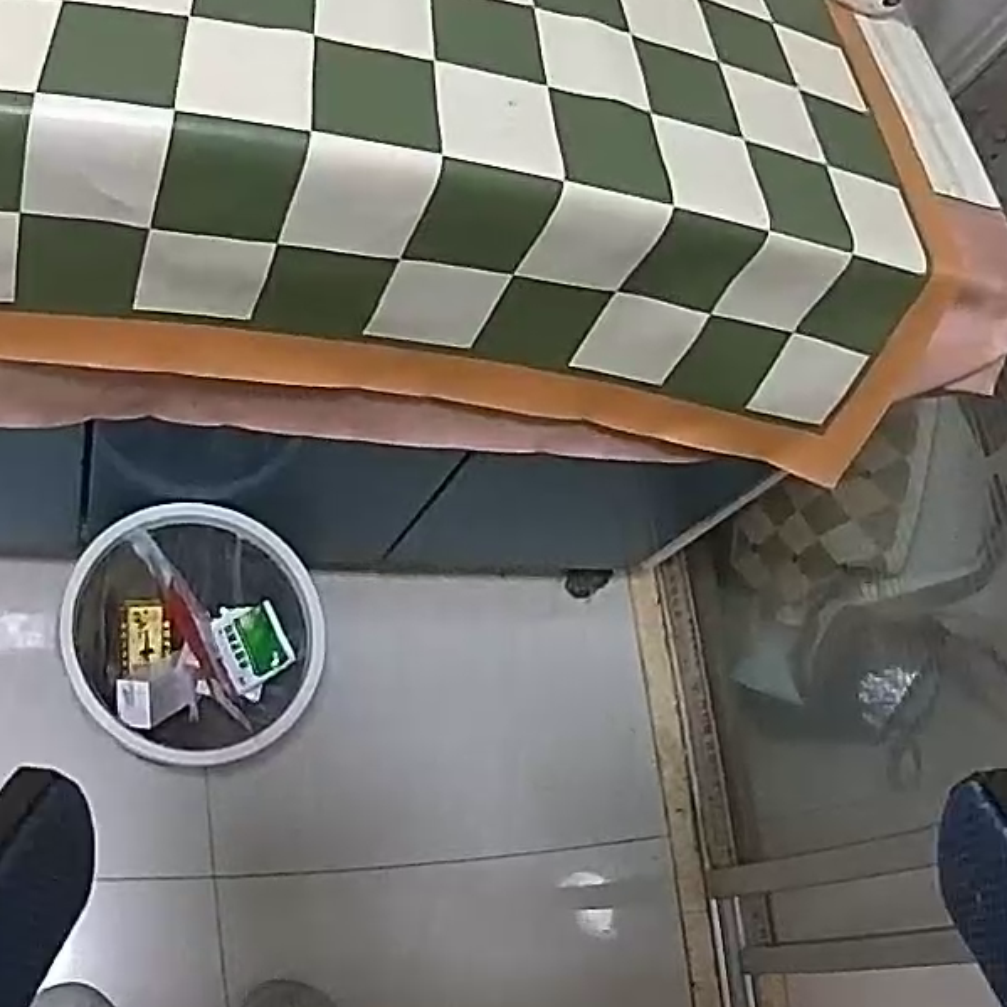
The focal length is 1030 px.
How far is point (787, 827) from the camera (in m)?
1.237
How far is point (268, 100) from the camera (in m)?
0.514
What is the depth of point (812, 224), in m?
0.657
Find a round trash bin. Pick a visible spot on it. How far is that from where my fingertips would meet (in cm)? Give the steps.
Where the fingertips would meet: pixel (500, 745), depth ≈ 13.1 cm
Round trash bin: pixel (226, 552), depth ≈ 100.4 cm
Forward = object depth − fingertip depth = 100.4 − 13.1 = 87.3 cm
Right of the fingertips ≈ -27.7 cm
Down from the fingertips ≈ 4.0 cm
Total distance = √(forward² + right² + down²) = √(87.3² + (-27.7)² + 4.0²) = 91.7 cm
